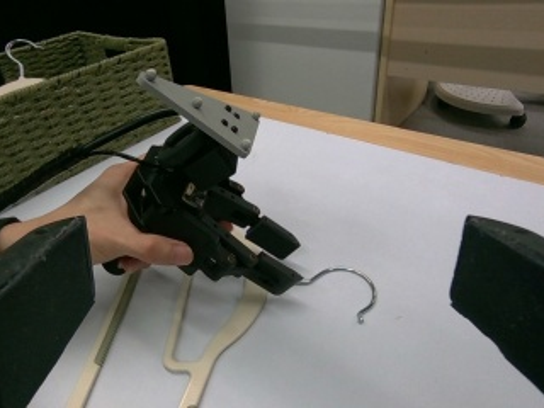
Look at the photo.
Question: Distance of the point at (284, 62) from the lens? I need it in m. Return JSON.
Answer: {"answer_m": 1.69}

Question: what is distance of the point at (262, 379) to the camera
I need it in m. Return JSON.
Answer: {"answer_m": 0.23}

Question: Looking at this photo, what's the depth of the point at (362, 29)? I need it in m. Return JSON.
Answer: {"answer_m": 1.43}

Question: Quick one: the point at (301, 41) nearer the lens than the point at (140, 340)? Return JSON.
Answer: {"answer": false}

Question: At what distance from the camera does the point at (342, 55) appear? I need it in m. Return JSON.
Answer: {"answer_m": 1.53}

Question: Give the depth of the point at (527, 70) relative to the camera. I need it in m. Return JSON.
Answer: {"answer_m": 1.24}

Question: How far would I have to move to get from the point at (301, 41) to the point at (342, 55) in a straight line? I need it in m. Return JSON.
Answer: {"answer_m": 0.19}

